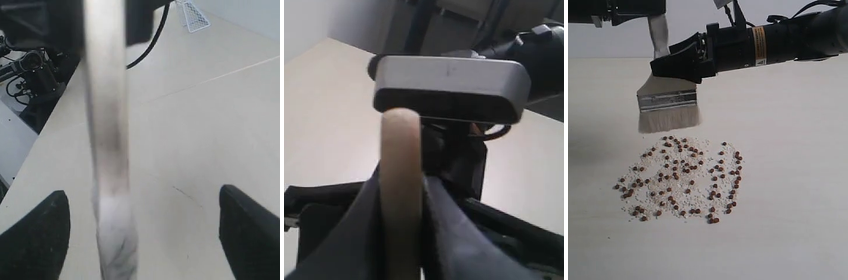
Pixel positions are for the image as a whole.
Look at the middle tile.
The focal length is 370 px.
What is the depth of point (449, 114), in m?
0.200
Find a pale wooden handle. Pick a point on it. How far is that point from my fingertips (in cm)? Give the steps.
Where the fingertips would meet: pixel (402, 205), depth ~ 12.0 cm
Pale wooden handle: pixel (400, 161), depth ~ 8.9 cm
Forward = object depth - fingertip depth = 8.9 - 12.0 = -3.1 cm
Right of the fingertips ~ -0.1 cm
Down from the fingertips ~ -1.9 cm
Total distance = sqrt(forward**2 + right**2 + down**2) = sqrt((-3.1)**2 + (-0.1)**2 + (-1.9)**2) = 3.6 cm
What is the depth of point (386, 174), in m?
0.090
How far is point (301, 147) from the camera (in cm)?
56.1
